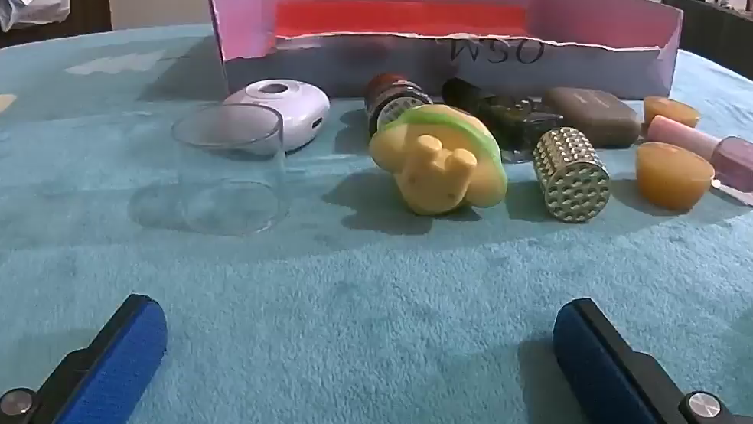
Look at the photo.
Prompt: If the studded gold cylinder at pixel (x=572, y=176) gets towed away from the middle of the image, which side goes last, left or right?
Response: Left.

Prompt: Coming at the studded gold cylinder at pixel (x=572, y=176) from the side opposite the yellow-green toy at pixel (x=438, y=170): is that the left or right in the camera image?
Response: Right.

